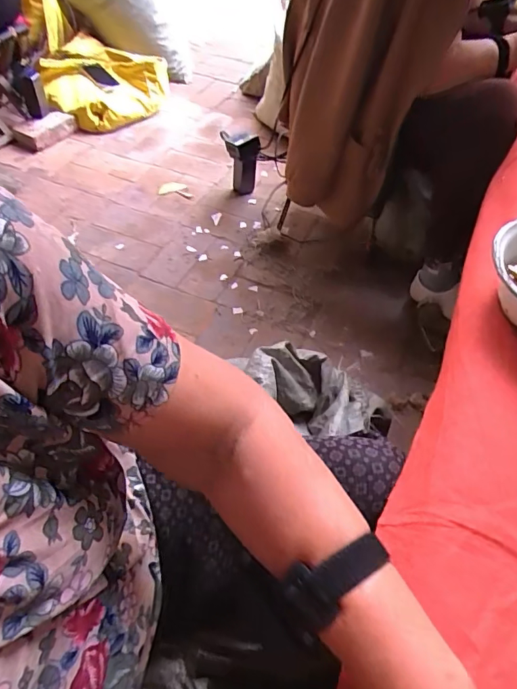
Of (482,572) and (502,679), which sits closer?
(502,679)

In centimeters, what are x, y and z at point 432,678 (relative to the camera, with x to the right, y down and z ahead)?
(9.5, 18.1, 25.6)

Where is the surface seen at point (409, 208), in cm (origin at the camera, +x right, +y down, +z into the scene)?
(37.5, -34.0, 117.5)

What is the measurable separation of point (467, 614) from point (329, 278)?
0.938 metres

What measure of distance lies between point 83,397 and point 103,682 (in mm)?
221

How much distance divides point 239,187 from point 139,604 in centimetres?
124.1

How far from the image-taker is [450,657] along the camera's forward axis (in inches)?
10.57

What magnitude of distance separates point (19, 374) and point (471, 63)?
968mm

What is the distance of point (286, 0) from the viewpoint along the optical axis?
4.936 feet

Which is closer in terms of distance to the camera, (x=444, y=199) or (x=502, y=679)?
(x=502, y=679)

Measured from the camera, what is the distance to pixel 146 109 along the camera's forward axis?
65.00 inches

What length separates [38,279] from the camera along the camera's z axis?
0.764 ft

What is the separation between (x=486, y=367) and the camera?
1.599 feet

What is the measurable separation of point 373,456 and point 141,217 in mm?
1111

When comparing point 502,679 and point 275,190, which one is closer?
point 502,679

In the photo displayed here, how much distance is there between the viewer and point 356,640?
0.881 feet

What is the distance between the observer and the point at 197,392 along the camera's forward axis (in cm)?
29.9

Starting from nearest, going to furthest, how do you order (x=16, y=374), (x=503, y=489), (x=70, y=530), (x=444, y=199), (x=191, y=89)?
(x=16, y=374), (x=70, y=530), (x=503, y=489), (x=444, y=199), (x=191, y=89)

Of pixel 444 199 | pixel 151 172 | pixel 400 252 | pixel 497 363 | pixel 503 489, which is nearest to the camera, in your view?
pixel 503 489

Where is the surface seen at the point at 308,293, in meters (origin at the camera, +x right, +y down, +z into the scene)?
(0.125, -0.128, 1.185)

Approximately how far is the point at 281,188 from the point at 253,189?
108 millimetres

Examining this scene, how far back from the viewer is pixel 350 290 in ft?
3.906

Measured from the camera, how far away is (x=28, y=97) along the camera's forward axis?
4.903ft
